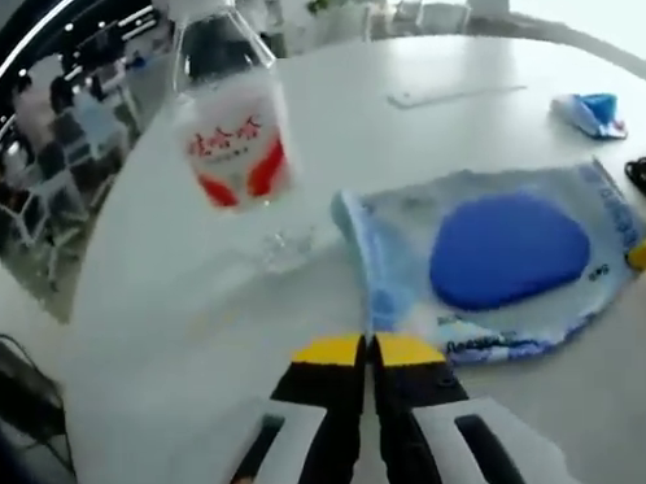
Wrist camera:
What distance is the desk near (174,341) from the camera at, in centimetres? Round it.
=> 16 cm.
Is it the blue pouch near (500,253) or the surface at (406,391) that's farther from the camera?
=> The blue pouch near (500,253).
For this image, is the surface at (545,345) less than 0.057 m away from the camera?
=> Nope.
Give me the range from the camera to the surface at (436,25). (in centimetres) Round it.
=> 175 cm.
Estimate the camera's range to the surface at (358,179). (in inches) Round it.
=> 9 in.
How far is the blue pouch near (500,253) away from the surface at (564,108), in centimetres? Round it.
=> 32 cm.
